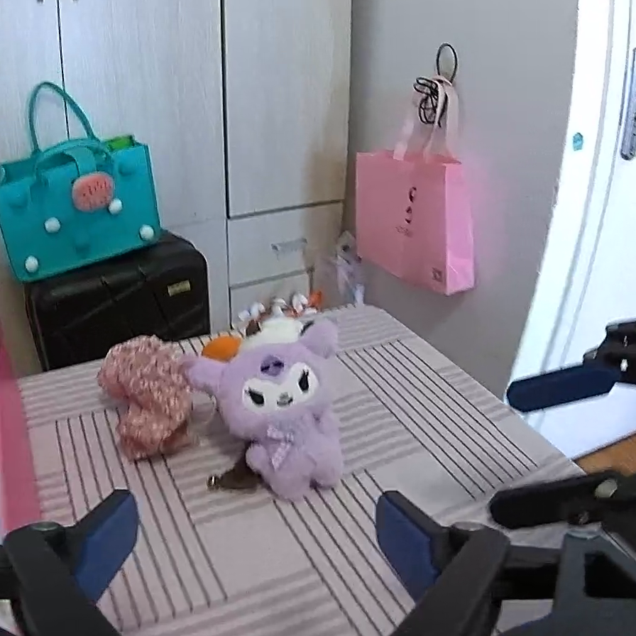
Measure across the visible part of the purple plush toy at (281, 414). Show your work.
Real size ≈ 10.0 cm
Edges: (259, 345), (306, 492)
Apparent size = √((306 - 259)² + (492 - 345)²) = 154 px
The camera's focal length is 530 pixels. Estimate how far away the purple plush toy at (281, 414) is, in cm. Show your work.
Depth = focal length · real size / apparent size = 530 · 10.0 / 154 = 34.4 cm
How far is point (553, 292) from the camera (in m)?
0.867
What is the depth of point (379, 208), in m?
1.105
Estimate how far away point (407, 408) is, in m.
0.418
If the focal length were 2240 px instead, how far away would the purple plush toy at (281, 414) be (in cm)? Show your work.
Depth = focal length · real size / apparent size = 2240 · 10.0 / 154 = 145.5 cm
